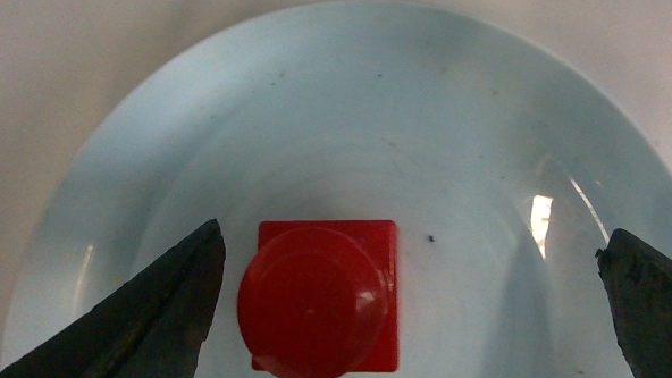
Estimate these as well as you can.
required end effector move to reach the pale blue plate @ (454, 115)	Right: 1.6 cm, then up: 0.6 cm, then forward: 4.9 cm
